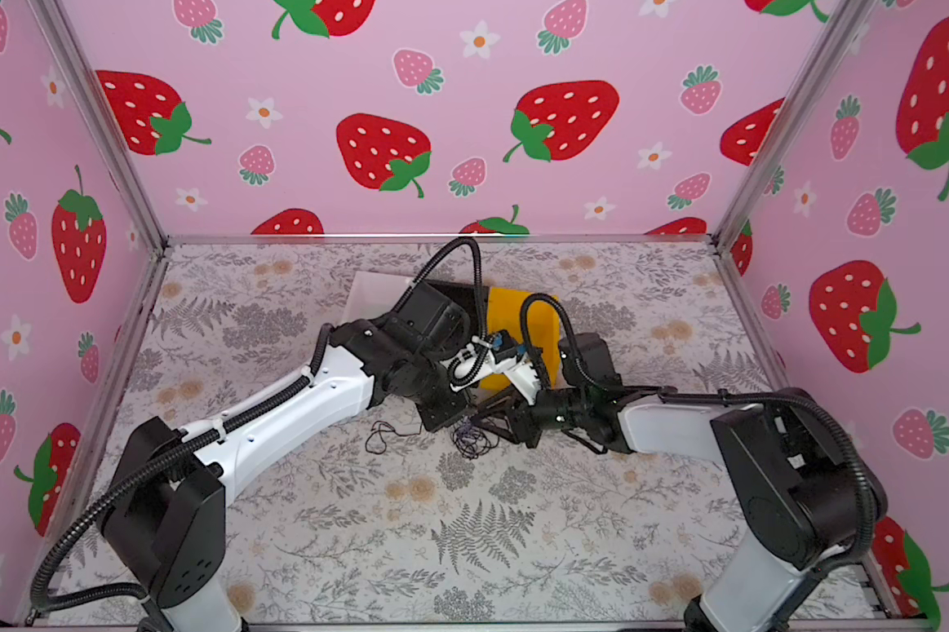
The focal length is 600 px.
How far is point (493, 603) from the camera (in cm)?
80.2
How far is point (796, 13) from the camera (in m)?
0.918
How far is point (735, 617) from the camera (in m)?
0.618
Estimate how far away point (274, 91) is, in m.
1.027
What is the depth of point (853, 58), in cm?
92.7
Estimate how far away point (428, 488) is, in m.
0.905
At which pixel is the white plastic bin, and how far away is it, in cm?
(370, 293), 109.4 cm
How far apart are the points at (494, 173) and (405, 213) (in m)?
0.199
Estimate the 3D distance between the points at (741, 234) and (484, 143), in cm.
57.9
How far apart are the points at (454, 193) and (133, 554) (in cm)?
89.3
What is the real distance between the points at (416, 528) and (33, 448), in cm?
57.6
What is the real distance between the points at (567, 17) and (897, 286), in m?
0.616
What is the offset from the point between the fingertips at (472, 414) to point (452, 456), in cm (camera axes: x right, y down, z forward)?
-2.9, 7.1, 3.0
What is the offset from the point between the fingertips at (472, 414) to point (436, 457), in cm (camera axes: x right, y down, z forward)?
-5.3, 7.4, 2.9
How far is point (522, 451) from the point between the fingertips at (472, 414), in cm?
11.2
